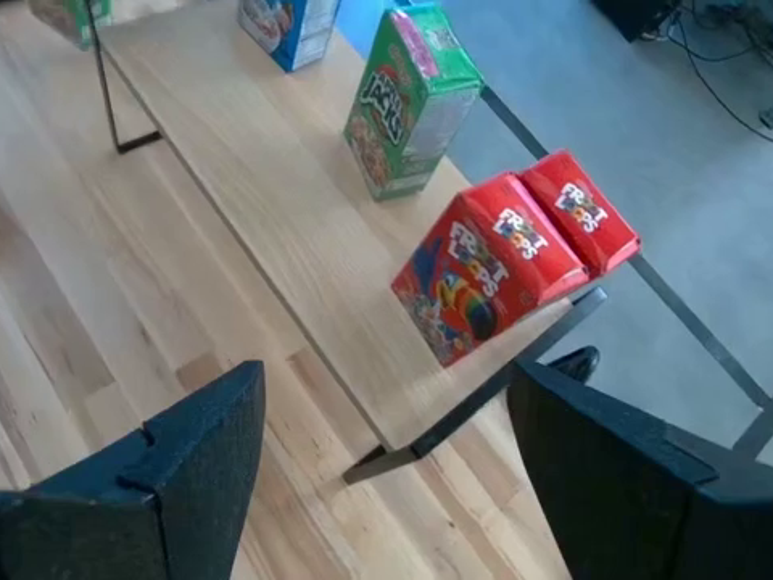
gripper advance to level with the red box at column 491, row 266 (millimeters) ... 178
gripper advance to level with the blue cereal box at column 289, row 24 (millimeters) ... 364
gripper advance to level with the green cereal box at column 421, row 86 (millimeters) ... 247
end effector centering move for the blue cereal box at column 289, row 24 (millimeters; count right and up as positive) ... -55, 109
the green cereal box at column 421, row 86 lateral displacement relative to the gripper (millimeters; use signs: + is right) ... 36
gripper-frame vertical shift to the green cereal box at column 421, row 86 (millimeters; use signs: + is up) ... 61
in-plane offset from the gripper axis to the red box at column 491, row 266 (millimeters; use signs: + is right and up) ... 71, -32
